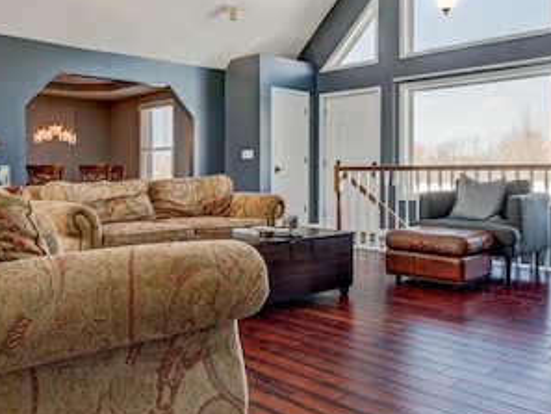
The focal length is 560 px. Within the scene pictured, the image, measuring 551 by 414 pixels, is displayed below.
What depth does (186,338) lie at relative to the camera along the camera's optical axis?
1684 millimetres

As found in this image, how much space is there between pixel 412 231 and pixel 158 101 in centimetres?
679

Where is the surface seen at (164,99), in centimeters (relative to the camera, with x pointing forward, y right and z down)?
(1019, -209, -200)

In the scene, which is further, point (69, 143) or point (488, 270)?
point (69, 143)

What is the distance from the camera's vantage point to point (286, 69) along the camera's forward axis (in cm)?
795

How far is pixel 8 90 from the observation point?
5.93 m

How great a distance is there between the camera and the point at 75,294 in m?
1.33

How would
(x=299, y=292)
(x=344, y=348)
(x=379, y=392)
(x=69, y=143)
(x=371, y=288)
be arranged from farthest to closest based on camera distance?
(x=69, y=143) → (x=371, y=288) → (x=299, y=292) → (x=344, y=348) → (x=379, y=392)

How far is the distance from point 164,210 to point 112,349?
11.6 ft

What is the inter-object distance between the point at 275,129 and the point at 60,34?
309cm

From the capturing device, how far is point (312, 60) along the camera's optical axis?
8.31 m

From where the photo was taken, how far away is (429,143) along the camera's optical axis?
23.8 feet

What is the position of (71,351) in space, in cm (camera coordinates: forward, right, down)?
(135, -50, 35)

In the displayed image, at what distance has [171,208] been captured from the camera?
4.97 meters

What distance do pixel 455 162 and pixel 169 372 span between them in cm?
597

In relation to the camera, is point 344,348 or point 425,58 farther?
point 425,58

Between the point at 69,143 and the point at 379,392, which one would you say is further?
the point at 69,143

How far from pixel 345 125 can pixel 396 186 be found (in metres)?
1.68

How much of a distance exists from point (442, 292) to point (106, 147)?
8.60 m

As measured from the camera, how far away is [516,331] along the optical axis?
139 inches

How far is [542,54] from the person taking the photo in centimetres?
624

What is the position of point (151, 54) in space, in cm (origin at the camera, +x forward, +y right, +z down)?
(720, -165, -201)

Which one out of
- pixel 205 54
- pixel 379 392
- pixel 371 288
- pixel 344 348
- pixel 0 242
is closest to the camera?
pixel 0 242
